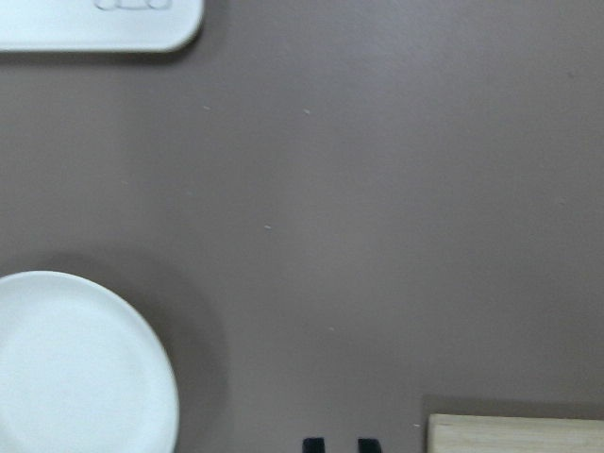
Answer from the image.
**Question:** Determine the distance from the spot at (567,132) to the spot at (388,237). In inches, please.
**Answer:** 6.1 inches.

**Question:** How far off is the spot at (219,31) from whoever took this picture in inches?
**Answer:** 13.5 inches.

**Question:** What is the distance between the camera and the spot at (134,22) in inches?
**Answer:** 13.3 inches.

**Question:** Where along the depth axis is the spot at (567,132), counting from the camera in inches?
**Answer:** 12.9 inches.

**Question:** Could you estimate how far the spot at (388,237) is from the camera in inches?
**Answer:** 13.3 inches.

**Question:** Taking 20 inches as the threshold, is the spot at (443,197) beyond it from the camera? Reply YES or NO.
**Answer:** NO.

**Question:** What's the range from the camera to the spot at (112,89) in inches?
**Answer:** 13.7 inches.

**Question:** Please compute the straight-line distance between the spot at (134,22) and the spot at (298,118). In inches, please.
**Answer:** 5.8 inches.

